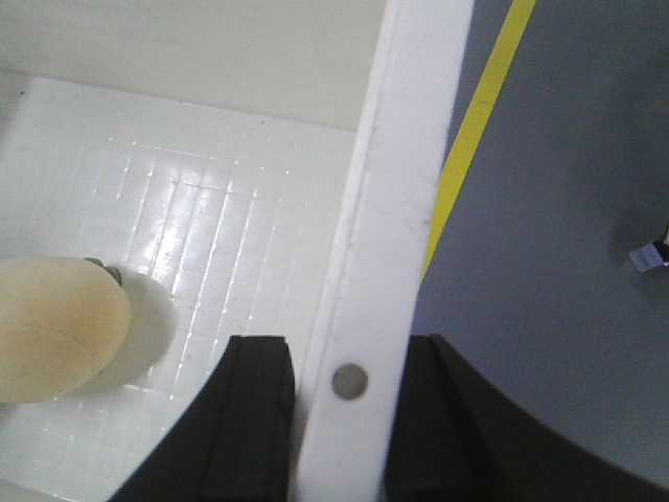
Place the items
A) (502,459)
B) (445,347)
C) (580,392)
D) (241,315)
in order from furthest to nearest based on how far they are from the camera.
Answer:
(580,392) > (241,315) > (445,347) > (502,459)

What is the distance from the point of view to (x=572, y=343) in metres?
0.990

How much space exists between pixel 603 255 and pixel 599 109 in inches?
11.58

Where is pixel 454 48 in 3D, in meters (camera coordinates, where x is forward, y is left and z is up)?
(0.104, -0.024, 0.037)

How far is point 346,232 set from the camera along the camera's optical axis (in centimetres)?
9.3

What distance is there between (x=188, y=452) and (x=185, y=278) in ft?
0.762

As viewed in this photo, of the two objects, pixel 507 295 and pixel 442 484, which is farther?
pixel 507 295

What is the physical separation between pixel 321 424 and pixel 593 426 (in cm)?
101.1

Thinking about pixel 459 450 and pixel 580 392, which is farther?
pixel 580 392

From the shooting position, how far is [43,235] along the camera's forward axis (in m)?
0.343

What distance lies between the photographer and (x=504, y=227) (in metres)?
1.004

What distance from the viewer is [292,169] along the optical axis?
331 millimetres

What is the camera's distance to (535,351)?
98.7 cm

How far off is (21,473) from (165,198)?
190 mm

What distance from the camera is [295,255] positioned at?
1.064ft

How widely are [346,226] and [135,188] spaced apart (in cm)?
26.3

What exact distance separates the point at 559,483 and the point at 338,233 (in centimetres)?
5.1

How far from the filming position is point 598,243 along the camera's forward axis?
103.1cm

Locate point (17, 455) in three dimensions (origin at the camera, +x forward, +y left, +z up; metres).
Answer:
(0.318, 0.194, -0.136)

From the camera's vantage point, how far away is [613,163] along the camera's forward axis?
40.42 inches

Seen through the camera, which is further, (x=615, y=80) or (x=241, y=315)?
(x=615, y=80)

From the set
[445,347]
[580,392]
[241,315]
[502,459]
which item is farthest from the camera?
[580,392]

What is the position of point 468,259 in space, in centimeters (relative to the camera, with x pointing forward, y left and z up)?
(105.0, -27.4, -5.3)
